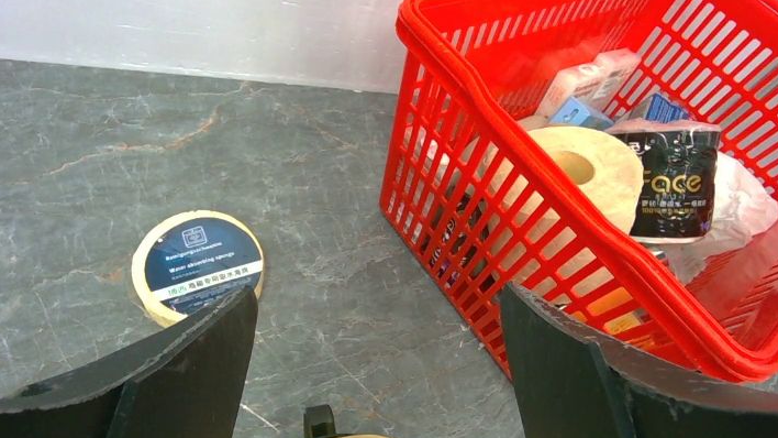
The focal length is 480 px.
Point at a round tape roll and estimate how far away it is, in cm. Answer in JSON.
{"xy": [197, 260], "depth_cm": 40.4}
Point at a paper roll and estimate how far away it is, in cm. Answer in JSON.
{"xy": [598, 161], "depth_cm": 36.3}
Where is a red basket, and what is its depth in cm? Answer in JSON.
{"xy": [737, 56], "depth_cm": 53.8}
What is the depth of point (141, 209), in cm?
45.9
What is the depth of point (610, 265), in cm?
26.8
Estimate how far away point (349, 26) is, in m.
0.56
